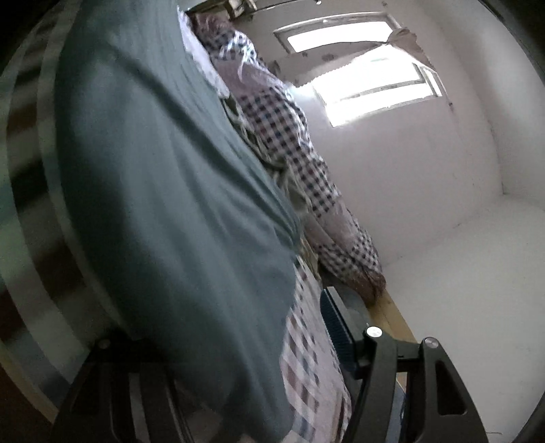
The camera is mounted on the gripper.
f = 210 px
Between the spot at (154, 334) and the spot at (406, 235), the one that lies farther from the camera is the spot at (406, 235).
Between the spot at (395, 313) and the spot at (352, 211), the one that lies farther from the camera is the spot at (352, 211).
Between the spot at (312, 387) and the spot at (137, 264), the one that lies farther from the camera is the spot at (312, 387).
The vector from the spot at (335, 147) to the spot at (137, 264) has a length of 1.495 metres.
